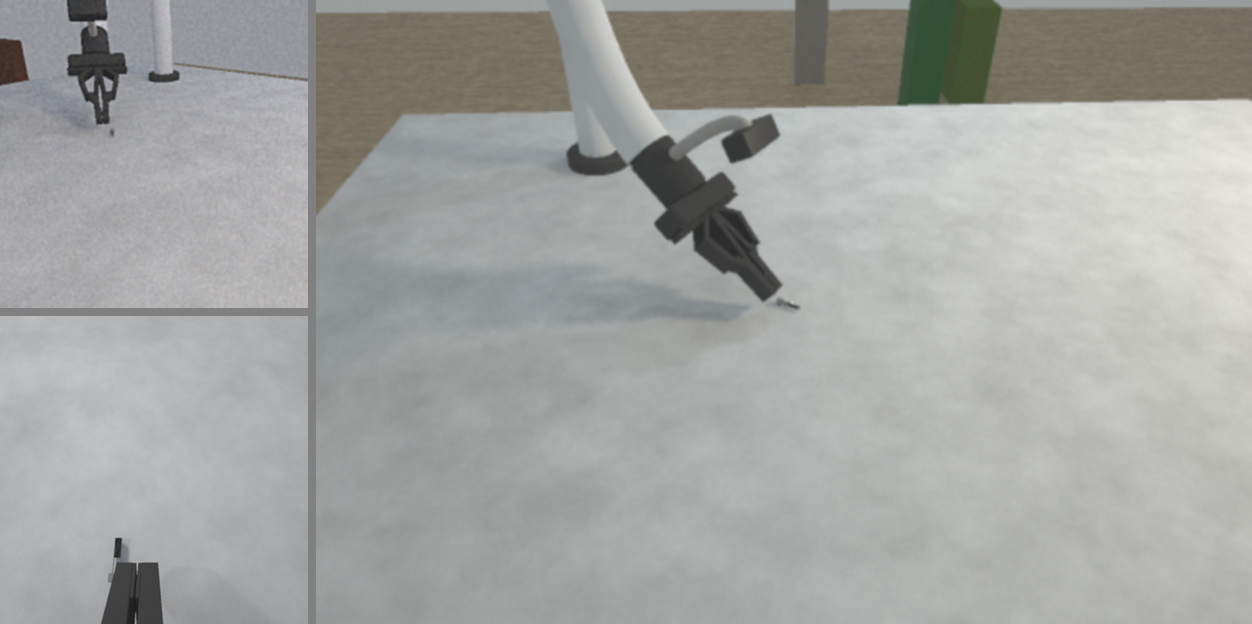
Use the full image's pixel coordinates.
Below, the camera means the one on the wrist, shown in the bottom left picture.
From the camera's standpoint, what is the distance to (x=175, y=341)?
0.270 meters

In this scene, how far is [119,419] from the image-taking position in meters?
0.223

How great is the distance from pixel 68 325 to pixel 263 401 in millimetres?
208

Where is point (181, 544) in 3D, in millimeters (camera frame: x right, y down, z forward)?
(18, 49, 178)

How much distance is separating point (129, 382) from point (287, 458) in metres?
0.148

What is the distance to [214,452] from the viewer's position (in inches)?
8.34

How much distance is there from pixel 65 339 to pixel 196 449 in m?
0.174

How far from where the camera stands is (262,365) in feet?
0.848

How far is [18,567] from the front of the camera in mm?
168

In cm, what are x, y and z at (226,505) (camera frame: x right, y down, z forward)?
(5.1, 2.5, 19.2)

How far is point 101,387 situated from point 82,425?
44 mm

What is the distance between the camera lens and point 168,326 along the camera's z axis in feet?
0.921

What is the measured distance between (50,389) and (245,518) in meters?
0.193

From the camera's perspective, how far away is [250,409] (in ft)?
0.764

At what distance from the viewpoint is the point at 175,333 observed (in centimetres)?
27.6

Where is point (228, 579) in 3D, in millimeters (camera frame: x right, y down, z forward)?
(47, 69, 169)

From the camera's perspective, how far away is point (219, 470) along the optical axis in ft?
0.671
